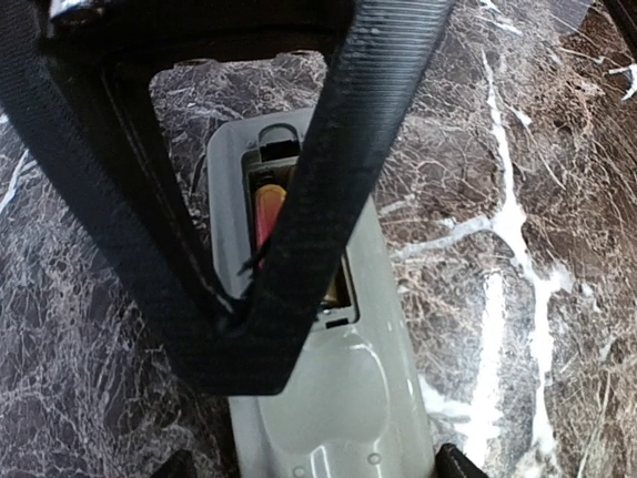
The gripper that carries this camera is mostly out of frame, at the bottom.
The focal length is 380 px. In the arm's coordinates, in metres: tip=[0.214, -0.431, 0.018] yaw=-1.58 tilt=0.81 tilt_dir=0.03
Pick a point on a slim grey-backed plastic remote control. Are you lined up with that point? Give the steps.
Slim grey-backed plastic remote control: at (333, 412)
Going straight down, the gripper lands at: (316, 469)
Gap right in the image: about 0.005 m
Gap up in the image: about 0.016 m
Image right, in the arm's axes = (cos(yaw), sin(yaw)) = (cos(-1.58), sin(-1.58)) = (-0.009, -1.000)
Image up, in the arm's axes = (-sin(yaw), cos(yaw)) = (1.000, -0.009)
Move = gap right * image right + gap up * image up = 0.005 * (-0.009, -1.000) + 0.016 * (1.000, -0.009) = (0.016, -0.005) m
Target = tip + move = (0.214, -0.431) + (0.016, -0.005) = (0.230, -0.436) m
Distance to move = sqrt(0.016^2 + (-0.005)^2) = 0.017 m
Lined up (within 0.02 m)? 0.017 < 0.02, so yes
